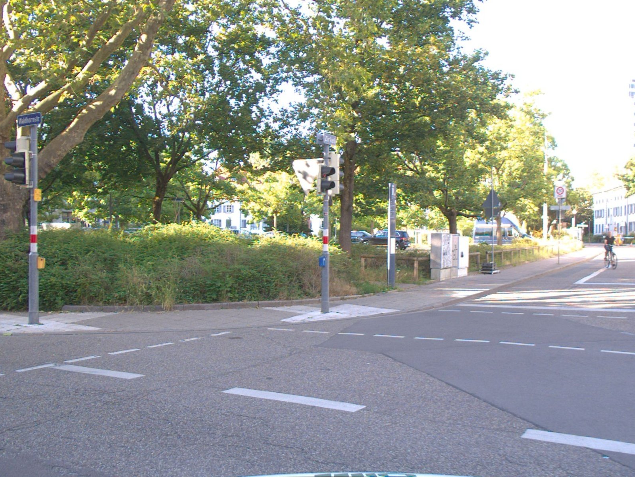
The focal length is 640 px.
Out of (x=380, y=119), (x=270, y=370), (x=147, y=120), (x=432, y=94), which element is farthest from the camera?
(x=147, y=120)

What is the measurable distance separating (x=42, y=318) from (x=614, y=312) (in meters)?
11.1

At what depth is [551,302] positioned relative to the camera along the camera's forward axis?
15.2 metres

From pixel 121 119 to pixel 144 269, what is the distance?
12.6 meters

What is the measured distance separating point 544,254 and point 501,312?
87.1ft

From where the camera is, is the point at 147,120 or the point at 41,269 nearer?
the point at 41,269

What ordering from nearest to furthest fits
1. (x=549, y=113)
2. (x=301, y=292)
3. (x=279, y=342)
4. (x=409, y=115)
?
(x=279, y=342) < (x=301, y=292) < (x=409, y=115) < (x=549, y=113)

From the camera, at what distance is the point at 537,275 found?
80.9 ft

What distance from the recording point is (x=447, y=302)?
592 inches

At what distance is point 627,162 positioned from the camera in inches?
3099

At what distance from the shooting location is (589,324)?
1109 centimetres

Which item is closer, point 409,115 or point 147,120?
point 409,115

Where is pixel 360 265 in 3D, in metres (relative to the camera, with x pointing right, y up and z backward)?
(1.47, -0.87, -21.66)

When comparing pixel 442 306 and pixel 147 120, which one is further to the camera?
pixel 147 120

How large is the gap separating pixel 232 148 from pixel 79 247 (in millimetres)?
15134

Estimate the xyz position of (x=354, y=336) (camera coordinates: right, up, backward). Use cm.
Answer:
(57, -147, -1006)

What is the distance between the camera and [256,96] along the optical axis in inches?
949

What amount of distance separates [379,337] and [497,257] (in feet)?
66.7

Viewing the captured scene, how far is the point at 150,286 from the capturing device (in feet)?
42.9

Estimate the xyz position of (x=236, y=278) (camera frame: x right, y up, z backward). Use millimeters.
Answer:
(-1719, -810, -13724)

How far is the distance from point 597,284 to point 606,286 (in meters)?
1.61

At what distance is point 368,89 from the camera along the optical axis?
16.1m

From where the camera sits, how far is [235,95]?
967 inches
